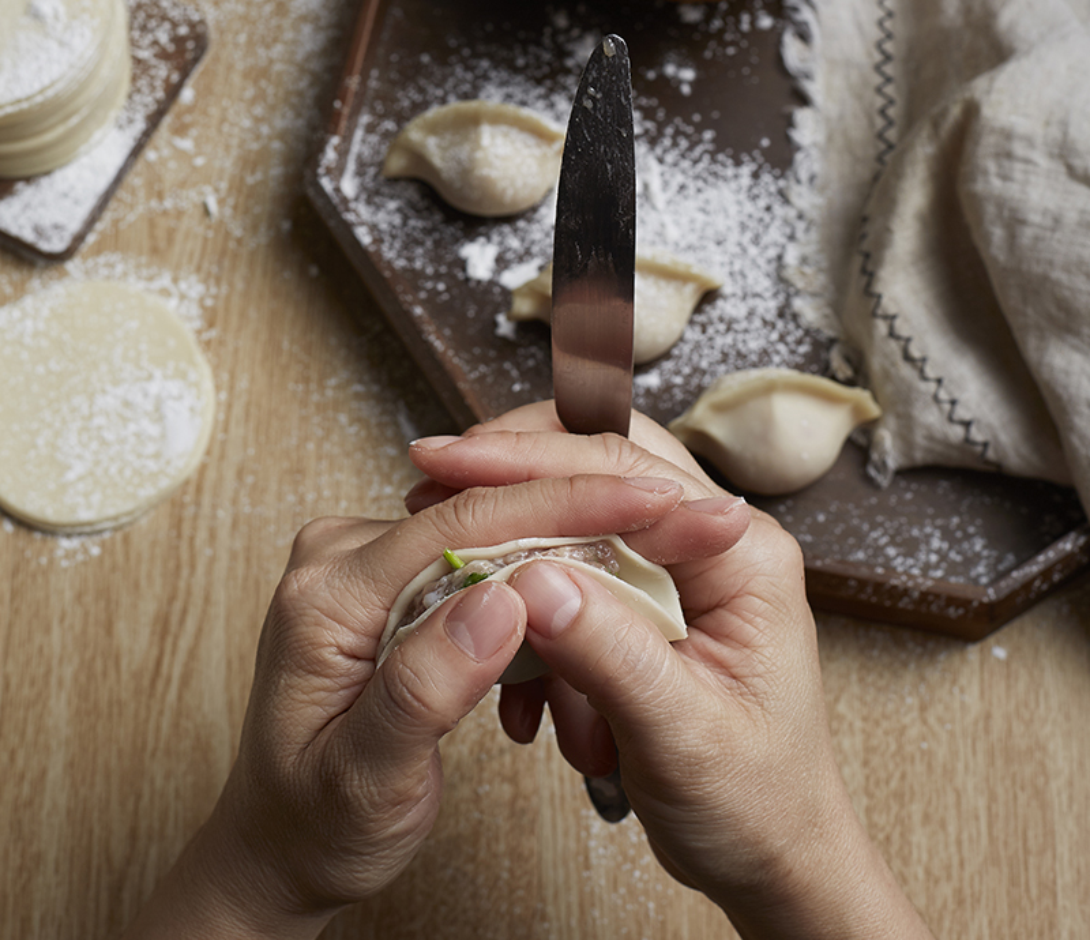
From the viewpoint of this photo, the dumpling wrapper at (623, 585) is 0.426 metres away.
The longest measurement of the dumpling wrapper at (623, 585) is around 0.085 metres.
